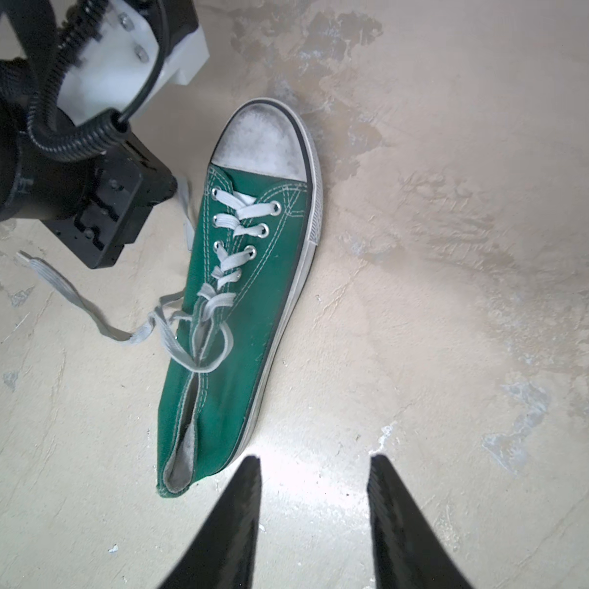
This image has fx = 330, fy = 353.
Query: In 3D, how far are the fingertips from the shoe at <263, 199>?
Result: 7.0 in.
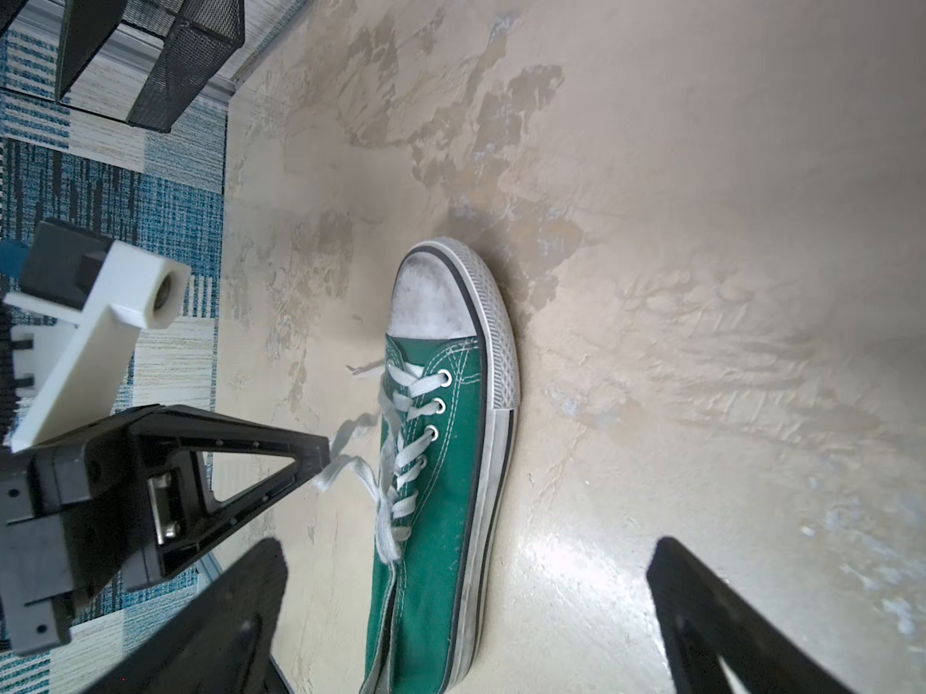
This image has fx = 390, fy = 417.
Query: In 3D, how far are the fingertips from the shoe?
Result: 5.0 in.
